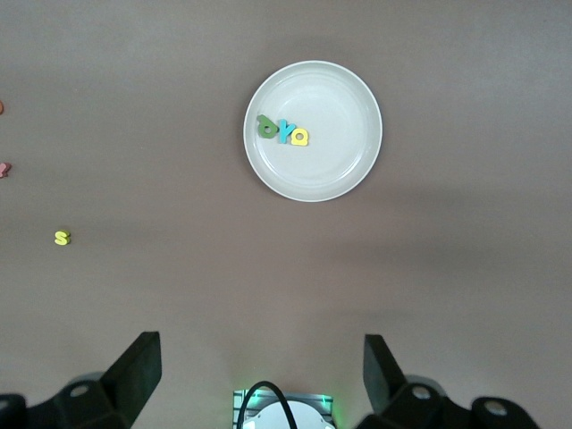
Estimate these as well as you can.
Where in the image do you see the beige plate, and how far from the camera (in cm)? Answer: <314, 130>, 51.1 cm
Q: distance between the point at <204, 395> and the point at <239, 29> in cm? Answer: 65.9
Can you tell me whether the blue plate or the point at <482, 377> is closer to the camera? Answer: No blue plate in this image.
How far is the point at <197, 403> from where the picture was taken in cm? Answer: 69.2
